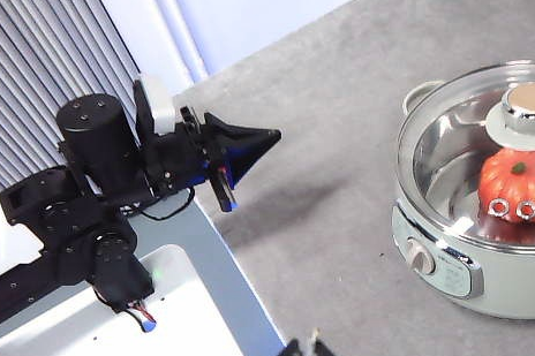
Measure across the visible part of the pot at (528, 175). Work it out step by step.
Physical size: about 26.2 cm
Edge pixels: (528, 61), (528, 318)
Apparent size = 318 - 61 = 257 px
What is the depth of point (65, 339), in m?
0.640
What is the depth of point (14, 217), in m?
0.476
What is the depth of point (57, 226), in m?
0.497
